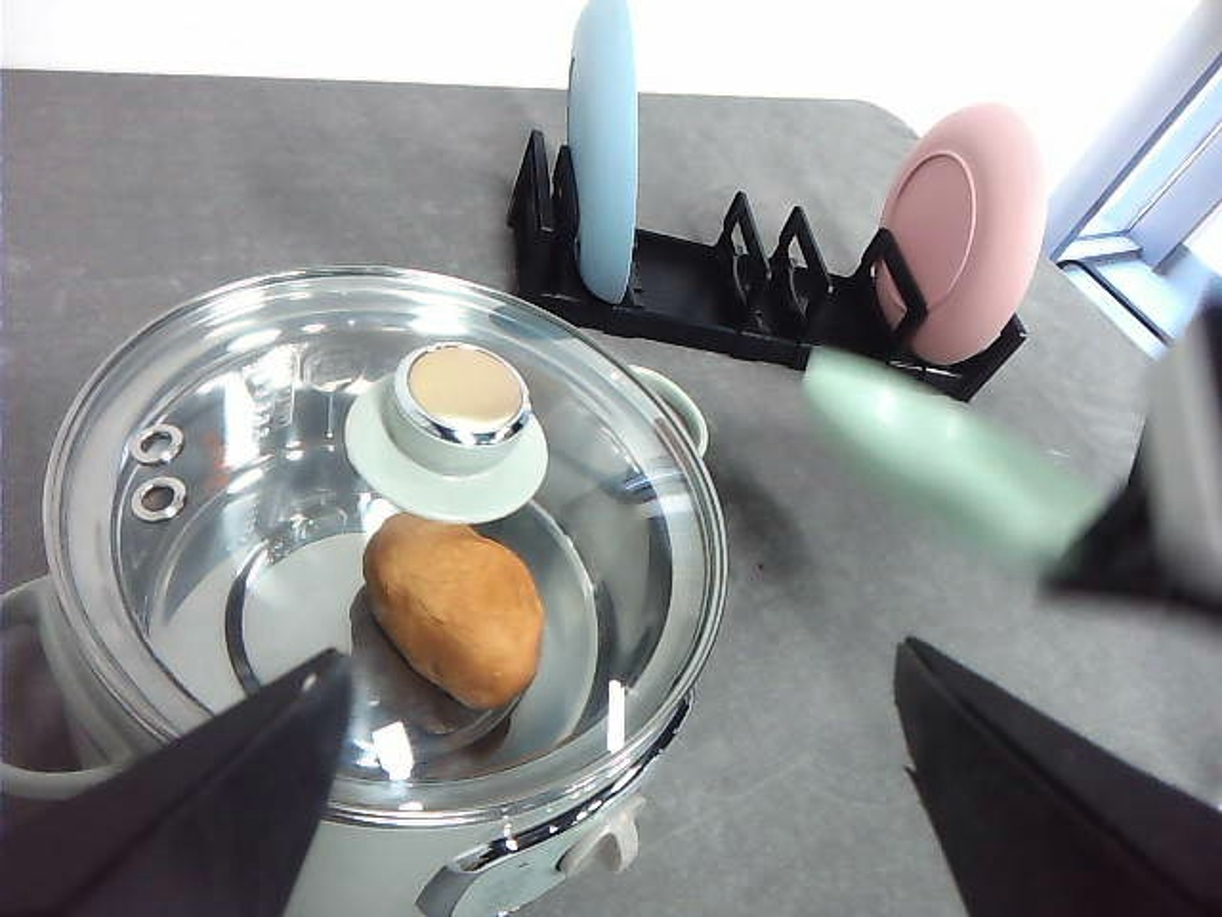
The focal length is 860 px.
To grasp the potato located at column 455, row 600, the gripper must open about 0.061m.
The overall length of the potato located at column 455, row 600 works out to 0.086m.
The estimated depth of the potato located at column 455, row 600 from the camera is 0.347m.
